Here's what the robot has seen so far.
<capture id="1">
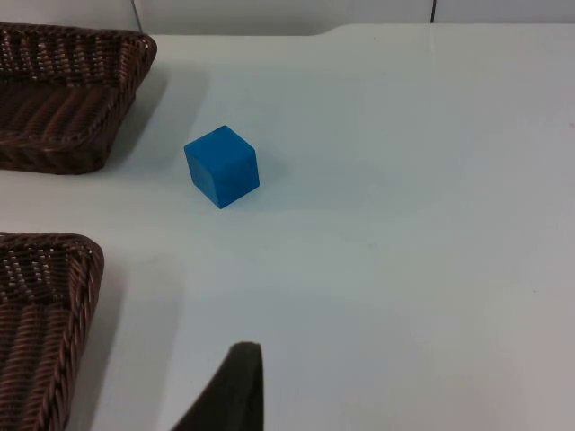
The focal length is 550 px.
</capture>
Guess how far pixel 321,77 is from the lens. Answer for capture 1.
Maybe 658 millimetres.
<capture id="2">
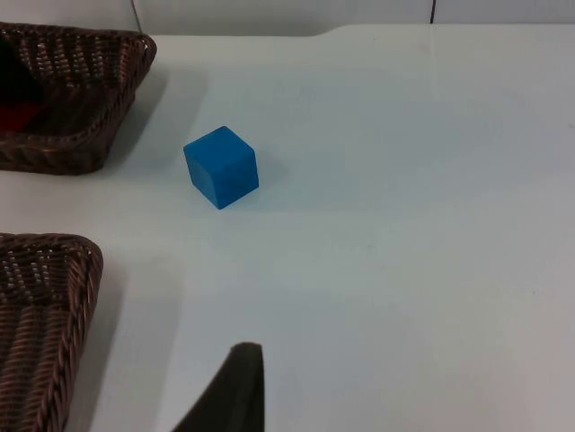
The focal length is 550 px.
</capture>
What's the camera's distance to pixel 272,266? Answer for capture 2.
Pixel 272,266 sits about 480 millimetres away.
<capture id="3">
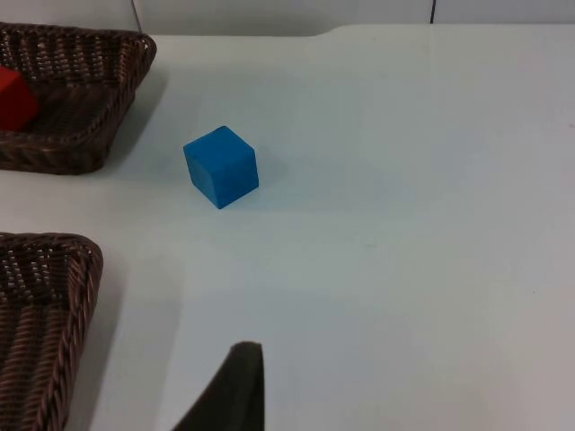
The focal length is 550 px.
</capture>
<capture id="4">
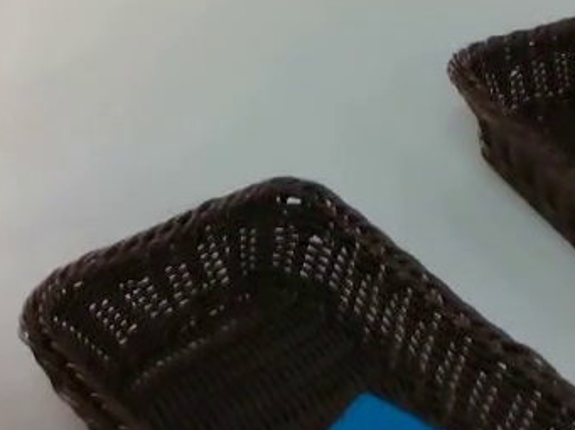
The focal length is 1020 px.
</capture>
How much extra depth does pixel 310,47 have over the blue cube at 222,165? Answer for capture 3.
Approximately 205 millimetres.
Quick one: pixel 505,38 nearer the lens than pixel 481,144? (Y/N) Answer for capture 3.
N
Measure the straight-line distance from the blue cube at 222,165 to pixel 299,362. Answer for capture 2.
Close to 190 millimetres.
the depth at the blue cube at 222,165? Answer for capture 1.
Roughly 496 millimetres from the viewpoint.
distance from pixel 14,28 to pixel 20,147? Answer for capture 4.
My estimate is 168 millimetres.
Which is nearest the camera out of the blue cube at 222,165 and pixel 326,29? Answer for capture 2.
The nearer one is the blue cube at 222,165.
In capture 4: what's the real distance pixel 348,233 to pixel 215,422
About 126 millimetres, straight-line.
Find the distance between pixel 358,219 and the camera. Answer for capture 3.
I'd say 509 millimetres.
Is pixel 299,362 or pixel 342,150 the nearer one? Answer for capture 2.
Pretty sure it's pixel 299,362.
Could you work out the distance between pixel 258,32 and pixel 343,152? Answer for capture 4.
Straight line: 179 millimetres.
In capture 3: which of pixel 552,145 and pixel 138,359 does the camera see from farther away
It's pixel 552,145.
